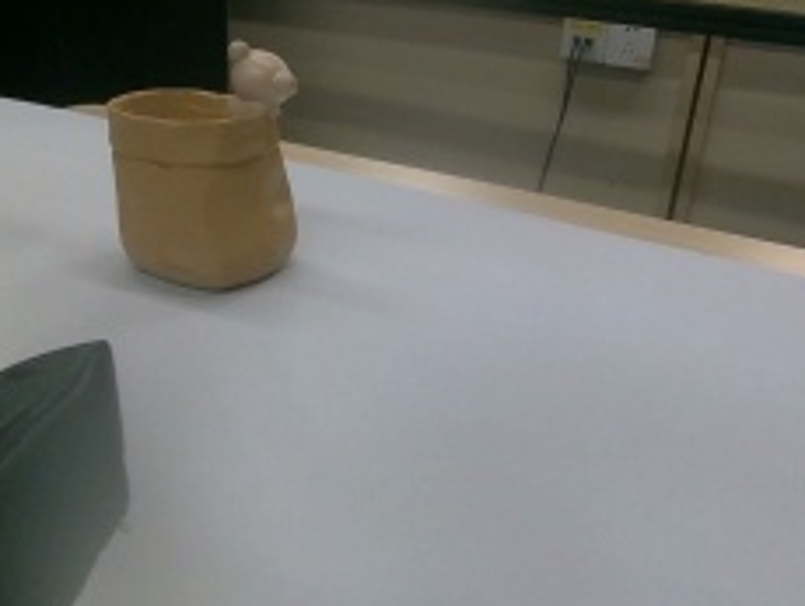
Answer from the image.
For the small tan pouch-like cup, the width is 0.075 m.
